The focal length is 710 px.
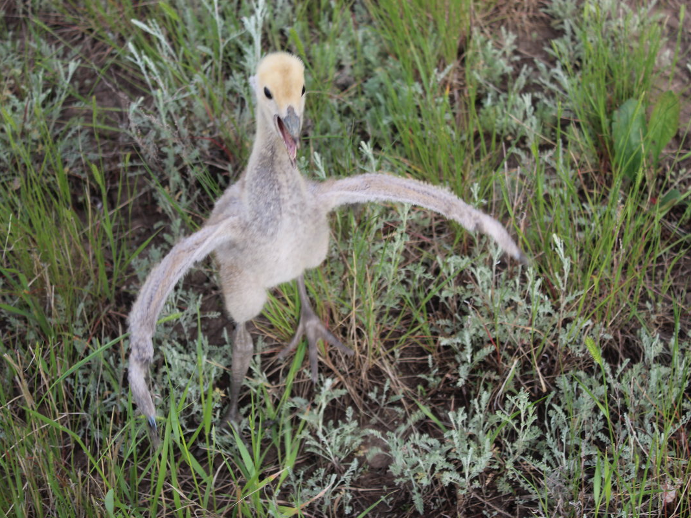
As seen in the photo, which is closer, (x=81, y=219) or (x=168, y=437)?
(x=168, y=437)

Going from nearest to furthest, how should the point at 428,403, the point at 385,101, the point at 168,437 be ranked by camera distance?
the point at 168,437 → the point at 428,403 → the point at 385,101

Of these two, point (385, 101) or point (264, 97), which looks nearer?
point (264, 97)

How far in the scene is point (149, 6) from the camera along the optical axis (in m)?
3.88

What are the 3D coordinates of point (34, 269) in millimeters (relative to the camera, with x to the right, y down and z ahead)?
(-1322, 45, 2984)

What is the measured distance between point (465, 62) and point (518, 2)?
20.5 inches

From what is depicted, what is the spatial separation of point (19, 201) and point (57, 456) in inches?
48.7

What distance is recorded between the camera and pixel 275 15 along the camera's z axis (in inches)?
154

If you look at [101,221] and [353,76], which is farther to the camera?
[353,76]

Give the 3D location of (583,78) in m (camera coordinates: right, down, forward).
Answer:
(1.10, -0.84, 3.29)

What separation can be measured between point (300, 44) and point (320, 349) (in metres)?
1.31

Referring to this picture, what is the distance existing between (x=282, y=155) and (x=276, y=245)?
308mm

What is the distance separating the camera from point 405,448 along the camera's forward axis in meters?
2.65

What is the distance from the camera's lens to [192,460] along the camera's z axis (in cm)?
239

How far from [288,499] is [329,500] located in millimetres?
192

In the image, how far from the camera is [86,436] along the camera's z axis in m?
2.77

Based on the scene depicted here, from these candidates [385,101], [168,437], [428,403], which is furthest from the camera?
[385,101]

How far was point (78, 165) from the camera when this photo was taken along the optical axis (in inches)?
142

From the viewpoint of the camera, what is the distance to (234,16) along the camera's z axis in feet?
12.5

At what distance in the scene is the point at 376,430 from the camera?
108 inches

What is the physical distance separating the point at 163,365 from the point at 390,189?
1.28 metres

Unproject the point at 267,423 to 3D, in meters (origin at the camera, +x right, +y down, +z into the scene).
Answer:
(-0.31, 0.66, 2.83)

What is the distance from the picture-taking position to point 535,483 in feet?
8.35
